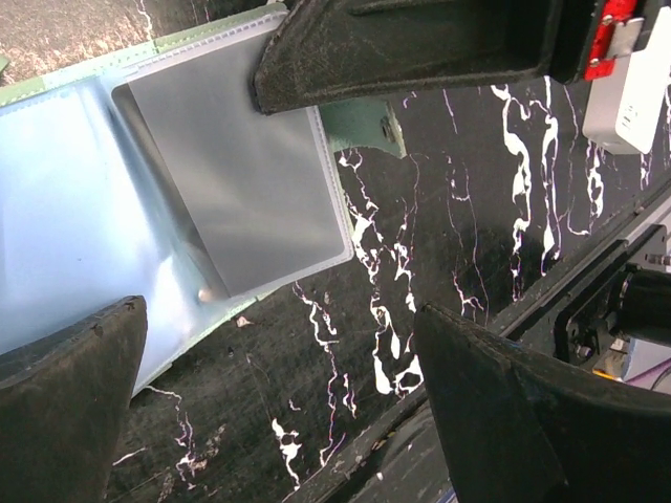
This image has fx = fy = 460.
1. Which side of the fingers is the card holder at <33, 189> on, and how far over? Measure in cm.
Just about 6.4 cm to the left.
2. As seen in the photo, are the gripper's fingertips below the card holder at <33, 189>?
Yes.
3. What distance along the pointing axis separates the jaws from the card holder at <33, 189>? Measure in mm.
7 mm from the fingertips.
